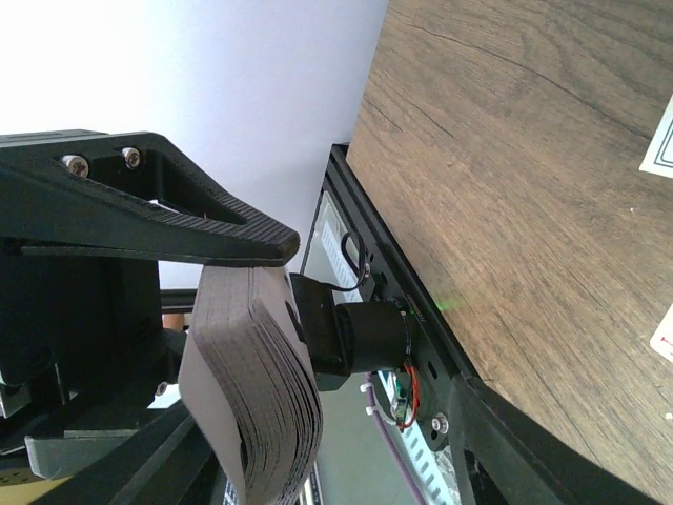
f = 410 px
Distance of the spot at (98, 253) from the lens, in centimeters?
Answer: About 10.4 cm.
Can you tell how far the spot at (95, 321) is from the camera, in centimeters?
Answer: About 14.6 cm.
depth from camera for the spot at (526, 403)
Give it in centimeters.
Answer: About 25.5 cm.
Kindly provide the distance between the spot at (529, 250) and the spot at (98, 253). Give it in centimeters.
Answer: About 23.5 cm.
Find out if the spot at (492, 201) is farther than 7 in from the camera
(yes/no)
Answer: Yes.
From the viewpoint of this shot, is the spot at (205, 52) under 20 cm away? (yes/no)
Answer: No.
